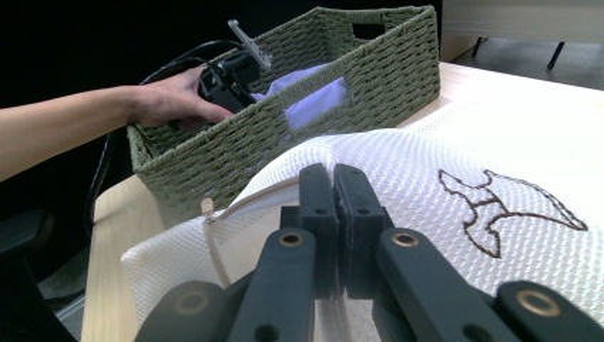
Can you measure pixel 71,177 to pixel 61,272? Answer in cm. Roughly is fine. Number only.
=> 53
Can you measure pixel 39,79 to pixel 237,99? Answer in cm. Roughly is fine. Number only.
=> 73
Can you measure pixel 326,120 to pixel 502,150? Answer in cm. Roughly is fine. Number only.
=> 19
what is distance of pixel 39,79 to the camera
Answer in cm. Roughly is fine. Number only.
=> 80
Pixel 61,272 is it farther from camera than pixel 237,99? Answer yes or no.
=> Yes
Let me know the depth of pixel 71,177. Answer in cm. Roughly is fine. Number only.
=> 104
